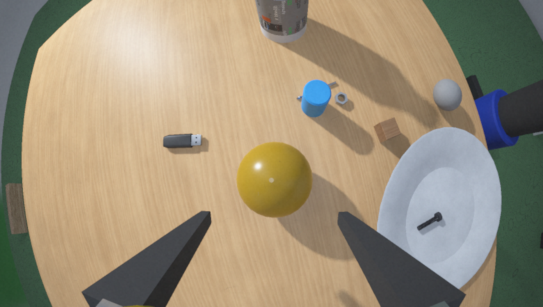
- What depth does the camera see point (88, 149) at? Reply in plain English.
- 0.250 m.
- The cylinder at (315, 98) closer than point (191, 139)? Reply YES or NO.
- YES
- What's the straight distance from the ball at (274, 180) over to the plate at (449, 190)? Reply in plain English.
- They're about 0.221 m apart.
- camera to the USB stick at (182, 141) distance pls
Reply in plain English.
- 0.227 m or so.
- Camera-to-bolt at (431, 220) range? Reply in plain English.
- 0.191 m or so.
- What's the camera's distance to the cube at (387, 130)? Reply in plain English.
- Depth: 0.200 m.
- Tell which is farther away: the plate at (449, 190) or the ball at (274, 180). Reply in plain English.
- The plate, I'd say.
